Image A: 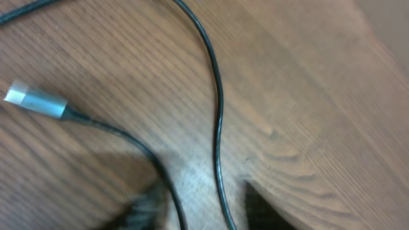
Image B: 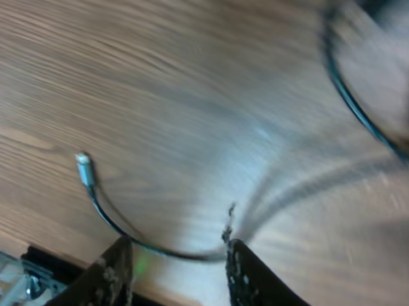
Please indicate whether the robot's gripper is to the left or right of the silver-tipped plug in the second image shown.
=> right
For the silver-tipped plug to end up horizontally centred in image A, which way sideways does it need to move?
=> right
